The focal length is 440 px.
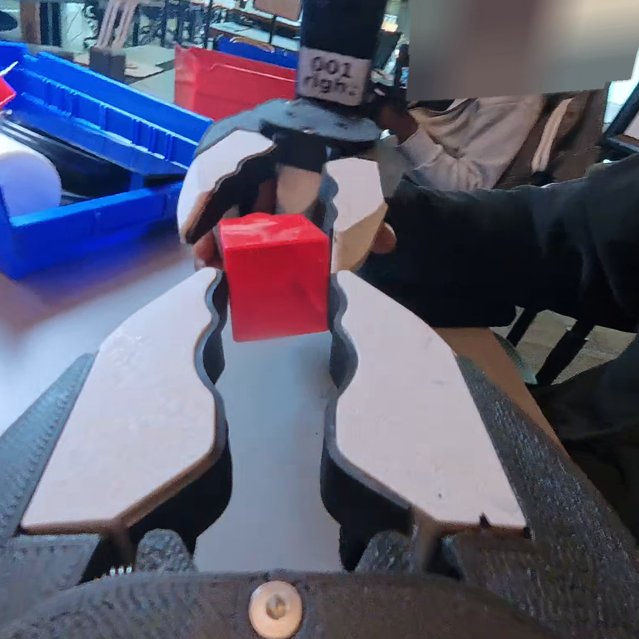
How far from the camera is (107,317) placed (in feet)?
0.970

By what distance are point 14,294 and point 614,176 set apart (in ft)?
1.571

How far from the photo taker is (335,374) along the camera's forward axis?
0.111 meters

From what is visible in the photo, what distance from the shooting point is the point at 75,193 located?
1.250 ft

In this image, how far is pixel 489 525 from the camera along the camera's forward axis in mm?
66

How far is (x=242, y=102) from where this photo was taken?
0.773 m

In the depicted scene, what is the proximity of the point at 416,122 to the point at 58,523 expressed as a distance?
1154 millimetres

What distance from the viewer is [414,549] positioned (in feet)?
0.215

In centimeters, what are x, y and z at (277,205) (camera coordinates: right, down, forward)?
(-2.6, -6.8, 26.0)

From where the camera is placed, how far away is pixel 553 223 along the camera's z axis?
0.413 m

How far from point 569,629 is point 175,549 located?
0.049 m

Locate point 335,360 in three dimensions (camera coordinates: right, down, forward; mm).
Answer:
(3, 9, 107)

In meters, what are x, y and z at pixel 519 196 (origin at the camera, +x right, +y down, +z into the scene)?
(0.186, -0.119, 0.436)

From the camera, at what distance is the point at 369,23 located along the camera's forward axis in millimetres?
226

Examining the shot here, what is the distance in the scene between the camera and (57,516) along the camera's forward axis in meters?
0.060
